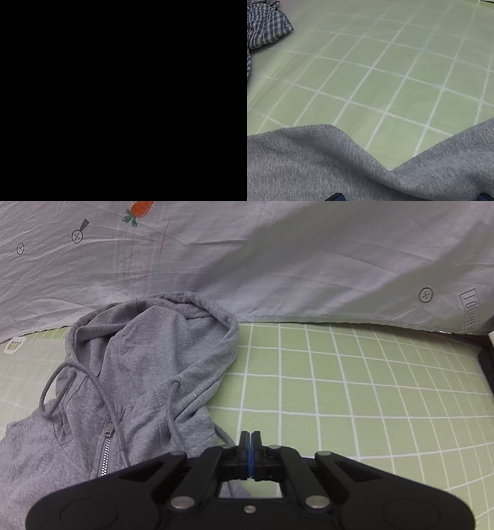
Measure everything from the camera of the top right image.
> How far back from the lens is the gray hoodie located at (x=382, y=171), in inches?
5.4 inches
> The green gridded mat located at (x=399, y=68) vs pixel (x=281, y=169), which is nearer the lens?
Pixel (x=281, y=169)
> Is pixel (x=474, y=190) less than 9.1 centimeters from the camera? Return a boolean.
False
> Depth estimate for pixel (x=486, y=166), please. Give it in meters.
0.123 meters
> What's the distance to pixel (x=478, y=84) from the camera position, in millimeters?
198 millimeters
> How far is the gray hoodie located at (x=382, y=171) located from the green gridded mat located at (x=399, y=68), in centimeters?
12.0 centimeters
